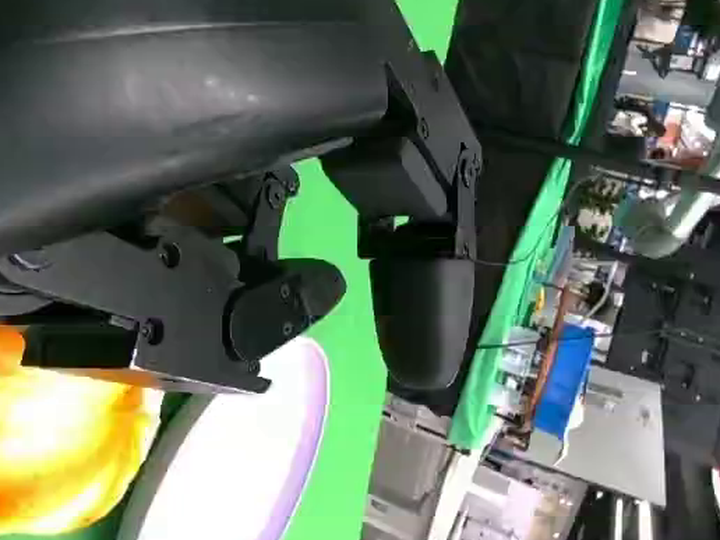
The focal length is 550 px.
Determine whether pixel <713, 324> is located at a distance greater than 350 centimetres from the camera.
no
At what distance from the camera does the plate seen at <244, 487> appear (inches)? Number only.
15.1
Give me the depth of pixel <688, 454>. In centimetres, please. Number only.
216.2
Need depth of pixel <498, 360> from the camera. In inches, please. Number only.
42.8
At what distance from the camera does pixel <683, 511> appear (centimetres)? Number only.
545.4
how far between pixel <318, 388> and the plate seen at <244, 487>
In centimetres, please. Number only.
8.4
